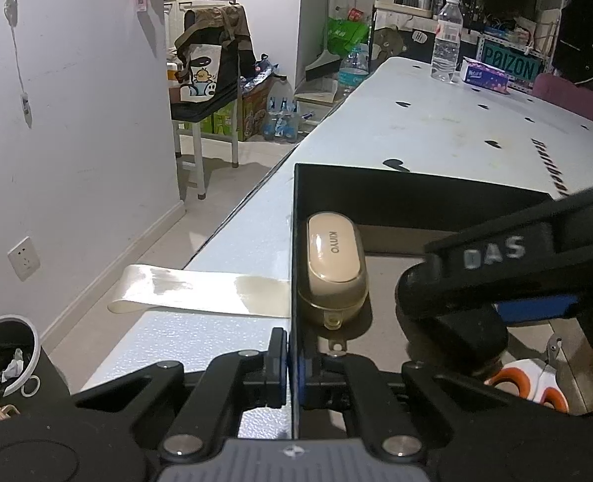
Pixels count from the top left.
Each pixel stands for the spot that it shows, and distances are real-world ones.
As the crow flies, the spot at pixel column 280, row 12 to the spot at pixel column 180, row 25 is 0.71 metres.
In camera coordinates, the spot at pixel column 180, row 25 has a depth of 2.04 metres.
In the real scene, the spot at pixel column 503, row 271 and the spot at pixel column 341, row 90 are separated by 2.19 metres, point to point.
